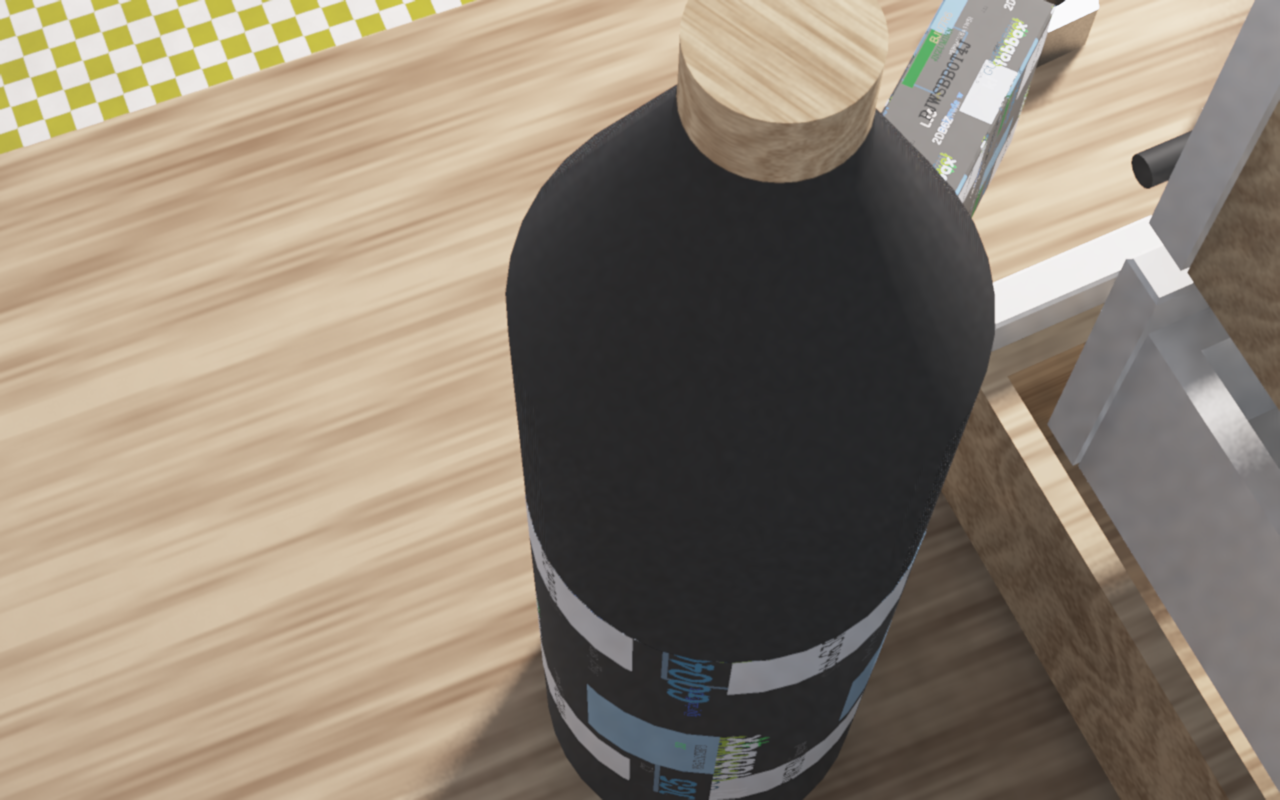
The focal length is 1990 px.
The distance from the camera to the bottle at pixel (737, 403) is 0.32 m.
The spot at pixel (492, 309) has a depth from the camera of 0.62 m.
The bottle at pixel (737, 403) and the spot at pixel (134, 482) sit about 0.32 m from each other.
